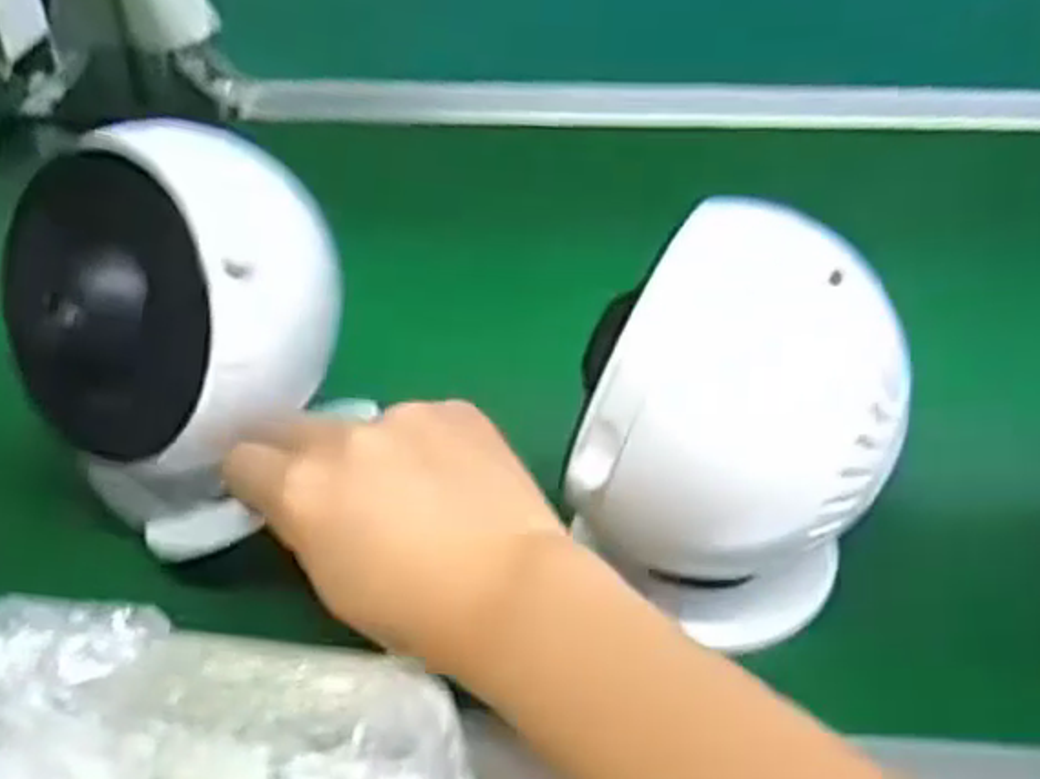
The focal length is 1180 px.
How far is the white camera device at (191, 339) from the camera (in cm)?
37.3
